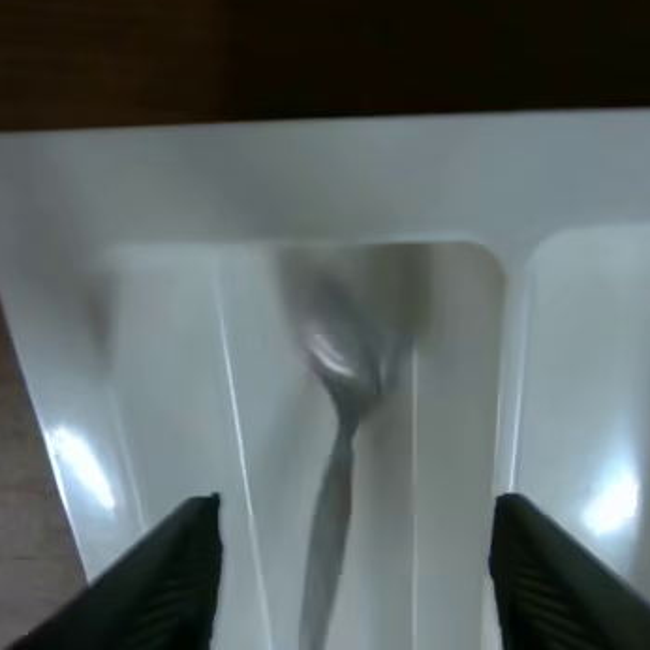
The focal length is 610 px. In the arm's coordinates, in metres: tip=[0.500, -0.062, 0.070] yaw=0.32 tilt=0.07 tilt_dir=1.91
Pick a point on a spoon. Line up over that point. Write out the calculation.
Spoon: at (352, 350)
Where the gripper would land: (358, 333)
Gap right in the image ≈ -0.002 m
Gap up in the image ≈ -0.005 m
Image right, in the arm's axes = (cos(yaw), sin(yaw)) = (cos(0.32), sin(0.32)) = (0.949, 0.315)
Image up, in the arm's axes = (-sin(yaw), cos(yaw)) = (-0.315, 0.949)
Move = gap right * image right + gap up * image up = -0.002 * (0.949, 0.315) + (-0.005) * (-0.315, 0.949) = (0.000, -0.005) m
New position = tip + move = (0.500, -0.062) + (0.000, -0.005) = (0.500, -0.067) m
Length of the move = sqrt(0.000^2 + (-0.005)^2) = 0.005 m
Lined up before the move (within 0.02 m)? 0.005 < 0.02, so yes
